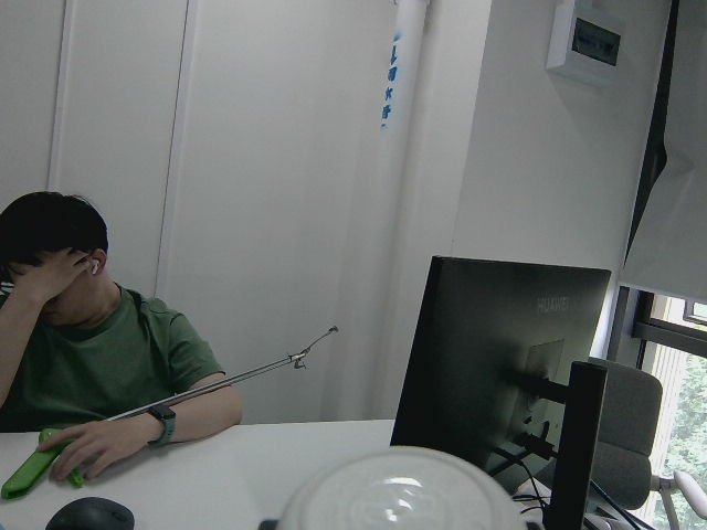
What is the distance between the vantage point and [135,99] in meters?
2.01

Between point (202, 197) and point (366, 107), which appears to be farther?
point (366, 107)

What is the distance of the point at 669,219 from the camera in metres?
2.12

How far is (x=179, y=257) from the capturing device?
84.46 inches

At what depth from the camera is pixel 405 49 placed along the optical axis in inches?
80.63

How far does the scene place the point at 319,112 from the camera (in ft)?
7.62

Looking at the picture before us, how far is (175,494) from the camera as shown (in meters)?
0.80

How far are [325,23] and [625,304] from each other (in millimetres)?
1833

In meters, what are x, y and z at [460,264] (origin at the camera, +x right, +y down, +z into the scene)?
(0.098, 0.001, 0.478)

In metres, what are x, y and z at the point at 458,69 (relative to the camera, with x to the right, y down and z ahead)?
(0.395, -0.738, 1.939)

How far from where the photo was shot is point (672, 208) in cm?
211.4

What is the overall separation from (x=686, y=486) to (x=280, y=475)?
1194mm

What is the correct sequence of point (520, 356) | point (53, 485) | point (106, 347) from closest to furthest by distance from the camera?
point (520, 356)
point (53, 485)
point (106, 347)

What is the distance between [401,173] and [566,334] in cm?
151.9

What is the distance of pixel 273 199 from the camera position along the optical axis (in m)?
2.29

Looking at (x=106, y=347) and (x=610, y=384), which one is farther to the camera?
(x=610, y=384)

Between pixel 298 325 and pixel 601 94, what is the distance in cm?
164.7

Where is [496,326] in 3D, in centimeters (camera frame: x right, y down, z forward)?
(15.2, 6.8, 55.0)

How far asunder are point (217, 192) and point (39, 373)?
1293mm

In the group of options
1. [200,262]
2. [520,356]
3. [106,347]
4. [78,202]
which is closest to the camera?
[520,356]

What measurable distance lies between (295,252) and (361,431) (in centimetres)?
133.7

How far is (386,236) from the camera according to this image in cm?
216.6

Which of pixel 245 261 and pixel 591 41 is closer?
pixel 591 41
